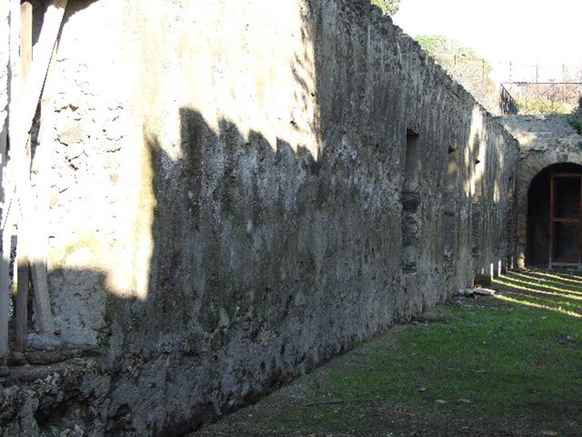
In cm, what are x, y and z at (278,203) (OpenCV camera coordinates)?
(-8, -9, 550)

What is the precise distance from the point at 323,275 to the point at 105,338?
113 inches

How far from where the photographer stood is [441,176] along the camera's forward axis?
11.1 m

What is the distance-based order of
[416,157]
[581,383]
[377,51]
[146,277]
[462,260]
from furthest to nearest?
[462,260], [416,157], [377,51], [581,383], [146,277]

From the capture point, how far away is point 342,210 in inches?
269

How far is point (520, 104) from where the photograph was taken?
111ft

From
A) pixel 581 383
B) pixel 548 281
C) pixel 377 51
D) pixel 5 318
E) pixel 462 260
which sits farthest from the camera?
pixel 548 281

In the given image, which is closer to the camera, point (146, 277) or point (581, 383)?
point (146, 277)

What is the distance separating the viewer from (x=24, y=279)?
11.8 feet

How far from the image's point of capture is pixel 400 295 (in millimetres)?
8812

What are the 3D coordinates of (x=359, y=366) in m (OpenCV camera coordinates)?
(0.49, 1.06, 6.40)

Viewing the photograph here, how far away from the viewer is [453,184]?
12.0m

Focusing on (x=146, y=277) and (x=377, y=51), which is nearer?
(x=146, y=277)

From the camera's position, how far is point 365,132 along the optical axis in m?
7.42

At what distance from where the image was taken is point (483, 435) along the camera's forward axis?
4660mm

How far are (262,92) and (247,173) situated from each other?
1.88 feet

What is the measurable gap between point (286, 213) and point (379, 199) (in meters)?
2.51

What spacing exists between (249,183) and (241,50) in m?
0.74

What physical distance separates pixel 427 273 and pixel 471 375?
12.8 ft

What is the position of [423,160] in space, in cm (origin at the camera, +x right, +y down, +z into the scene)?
(149, -66, 1001)

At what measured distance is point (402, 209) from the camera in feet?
31.0

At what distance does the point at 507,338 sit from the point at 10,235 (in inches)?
225

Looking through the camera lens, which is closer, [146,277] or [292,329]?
[146,277]
